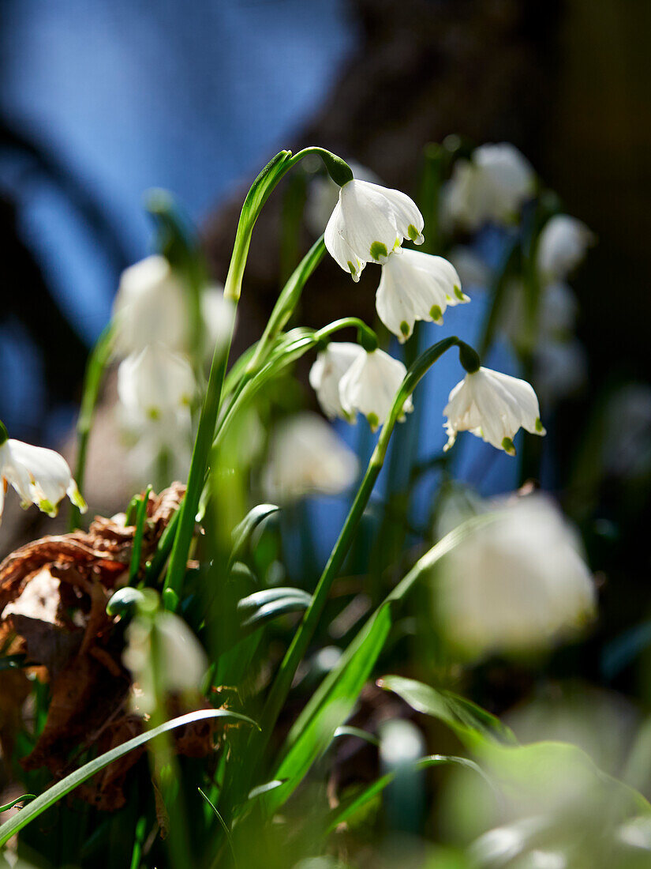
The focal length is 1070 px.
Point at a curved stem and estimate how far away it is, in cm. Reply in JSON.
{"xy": [346, 537], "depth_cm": 23.6}
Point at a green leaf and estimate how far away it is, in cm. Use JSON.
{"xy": [352, 675], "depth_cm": 25.3}
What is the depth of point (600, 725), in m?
0.336
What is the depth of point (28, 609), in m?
0.248
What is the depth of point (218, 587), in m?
0.239
